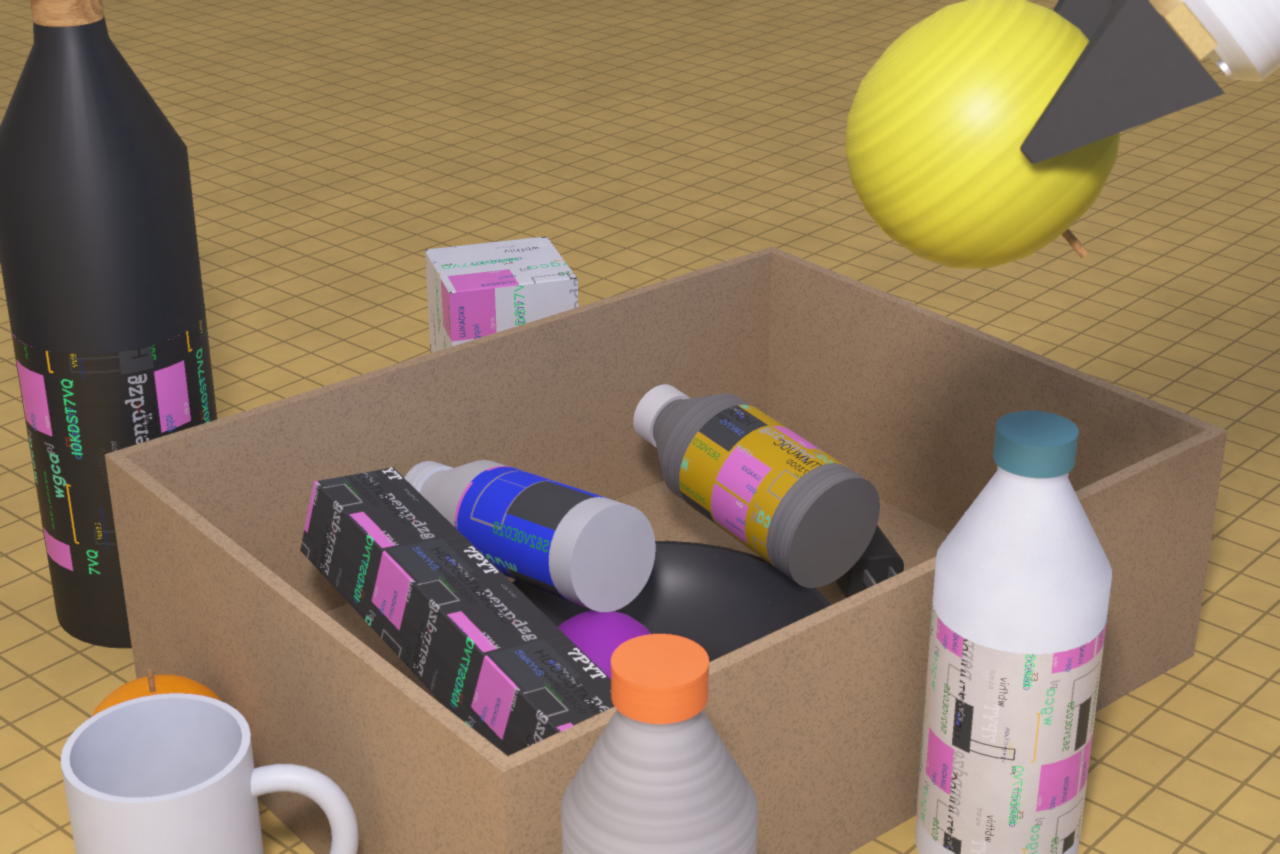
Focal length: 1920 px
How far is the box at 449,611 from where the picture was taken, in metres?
about 0.777 meters
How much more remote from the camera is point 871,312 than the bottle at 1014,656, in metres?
about 0.302 meters
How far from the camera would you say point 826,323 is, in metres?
about 1.045 meters
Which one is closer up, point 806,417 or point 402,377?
point 402,377
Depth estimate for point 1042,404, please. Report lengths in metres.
about 0.938 meters
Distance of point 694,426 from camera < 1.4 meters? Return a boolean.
true
